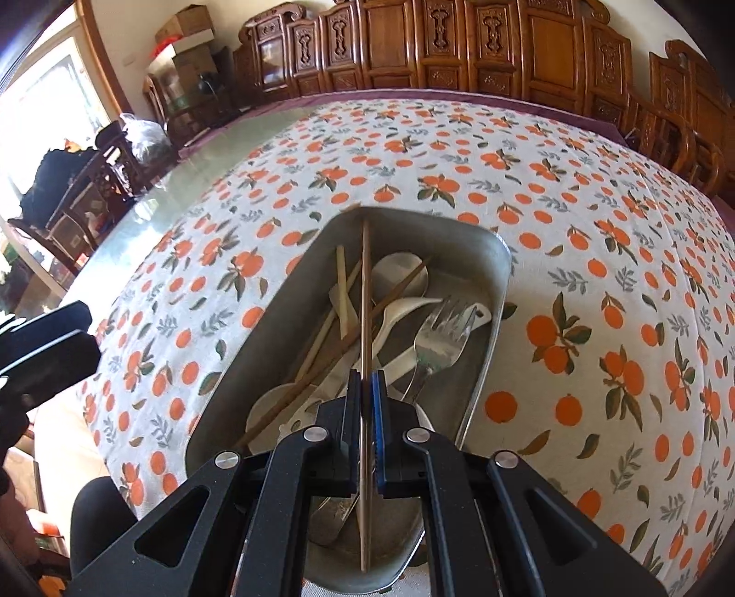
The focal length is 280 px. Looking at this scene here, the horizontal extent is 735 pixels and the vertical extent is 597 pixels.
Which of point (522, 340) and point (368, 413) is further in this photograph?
point (522, 340)

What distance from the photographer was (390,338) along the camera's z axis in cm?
17.2

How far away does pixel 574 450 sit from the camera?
0.125m

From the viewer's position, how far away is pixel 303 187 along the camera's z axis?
33.3cm

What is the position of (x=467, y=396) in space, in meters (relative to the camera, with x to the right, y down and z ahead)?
(0.062, 0.053, 0.160)

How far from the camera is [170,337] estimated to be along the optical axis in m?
0.235

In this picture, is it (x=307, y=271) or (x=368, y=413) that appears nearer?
(x=368, y=413)

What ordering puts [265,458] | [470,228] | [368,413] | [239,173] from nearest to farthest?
[265,458]
[368,413]
[470,228]
[239,173]

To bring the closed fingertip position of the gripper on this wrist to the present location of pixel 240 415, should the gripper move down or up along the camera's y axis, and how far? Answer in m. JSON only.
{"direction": "down", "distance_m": 0.027}

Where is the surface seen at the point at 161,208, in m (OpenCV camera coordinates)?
(-0.416, -0.208, 0.439)

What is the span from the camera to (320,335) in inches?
7.84

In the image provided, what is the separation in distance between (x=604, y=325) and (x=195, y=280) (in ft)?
1.296

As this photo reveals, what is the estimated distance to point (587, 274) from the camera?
7.46 inches

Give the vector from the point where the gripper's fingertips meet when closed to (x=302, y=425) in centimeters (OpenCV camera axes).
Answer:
(-3.4, 2.4, 0.7)

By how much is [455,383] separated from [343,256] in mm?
117

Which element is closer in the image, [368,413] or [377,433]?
[377,433]

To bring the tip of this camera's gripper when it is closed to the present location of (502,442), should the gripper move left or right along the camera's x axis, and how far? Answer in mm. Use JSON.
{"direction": "right", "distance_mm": 80}

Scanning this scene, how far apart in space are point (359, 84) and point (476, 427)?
57.36 inches

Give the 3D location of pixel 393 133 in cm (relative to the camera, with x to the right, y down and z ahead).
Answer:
(4.5, -28.3, 38.9)

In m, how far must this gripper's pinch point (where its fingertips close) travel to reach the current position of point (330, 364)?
0.040

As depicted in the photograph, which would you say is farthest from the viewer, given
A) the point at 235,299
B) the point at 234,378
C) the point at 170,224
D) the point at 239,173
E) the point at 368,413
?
the point at 239,173

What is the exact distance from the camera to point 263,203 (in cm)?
33.1

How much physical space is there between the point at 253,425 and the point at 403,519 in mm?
101

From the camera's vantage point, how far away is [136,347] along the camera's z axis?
23.8 centimetres

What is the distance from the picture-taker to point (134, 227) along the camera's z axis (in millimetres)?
435

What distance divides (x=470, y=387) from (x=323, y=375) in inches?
3.57

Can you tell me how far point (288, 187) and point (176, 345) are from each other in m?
0.240
